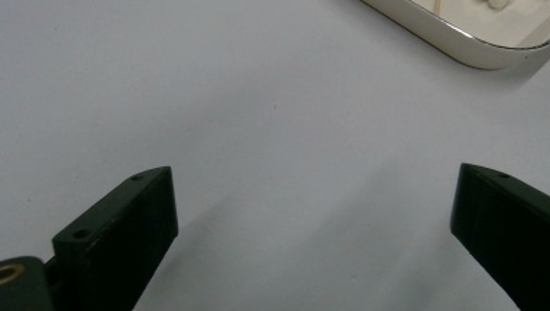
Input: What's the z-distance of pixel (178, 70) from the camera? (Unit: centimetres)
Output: 15.6 cm
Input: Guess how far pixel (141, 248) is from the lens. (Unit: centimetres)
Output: 7.5 cm
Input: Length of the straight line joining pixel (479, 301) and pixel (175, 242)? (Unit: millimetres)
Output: 107 mm
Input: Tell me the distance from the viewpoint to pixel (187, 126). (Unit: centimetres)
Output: 13.8 cm
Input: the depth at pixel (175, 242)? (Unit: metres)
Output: 0.112 m
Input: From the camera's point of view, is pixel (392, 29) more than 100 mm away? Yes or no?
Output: yes
